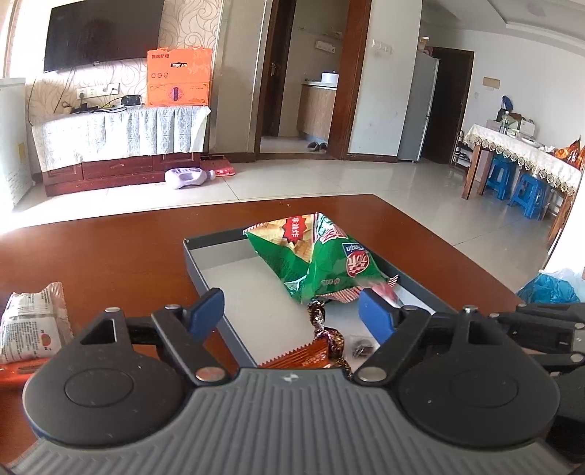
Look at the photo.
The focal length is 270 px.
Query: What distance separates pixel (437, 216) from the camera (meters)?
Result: About 1.830 meters.
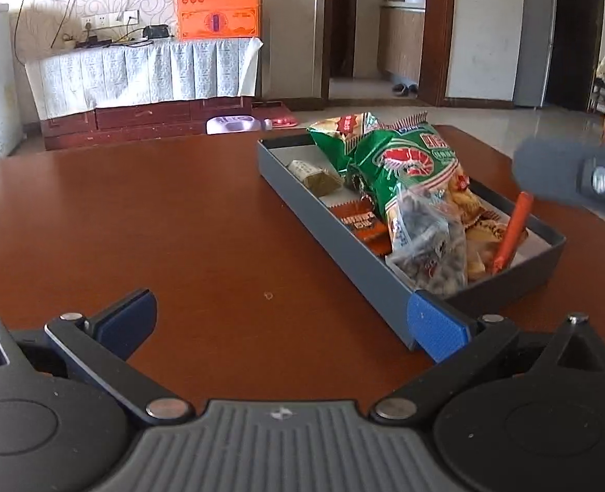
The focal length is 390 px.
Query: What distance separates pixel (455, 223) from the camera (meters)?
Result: About 0.294 meters.
